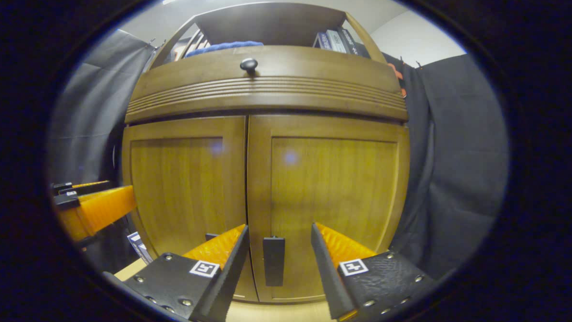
1. What's the camera depth reading for the dark round knob at (248, 64) in cm? No need to be exact. Use a full sentence.
Seen from the camera, the dark round knob at (248, 64) lies at a depth of 17cm.
2. which is nearer, the point at (238, 210) or the point at (227, 265)
Use a full sentence.
Between the point at (238, 210) and the point at (227, 265), the one closer to the camera is the point at (227, 265).
3. Report the point-to-point distance between the dark round knob at (248, 64) and the point at (304, 244). Use cm. No need to be exact. Use a full sentence.
The point at (304, 244) lies at a distance from the dark round knob at (248, 64) of about 31cm.
4. Under 9cm from the camera, the point at (312, 172)?
no
5. The point at (176, 129) — depth in cm? No need to be exact. Use a full sentence.
The point at (176, 129) is at a depth of 18cm.
6. How far back from the lens is the point at (238, 132) in cm? No need to be exact. Use a full sentence.
From the lens, the point at (238, 132) is about 19cm away.
7. What distance is the point at (304, 244) from the camera at in cm? No need to be exact. Use a full sentence.
The distance from the camera to the point at (304, 244) comes out to 21cm.
8. Please estimate how far the point at (388, 81) lies from the point at (227, 265). Use cm. No need to be exact. Use a full sentence.
The point at (388, 81) and the point at (227, 265) are 37cm apart.
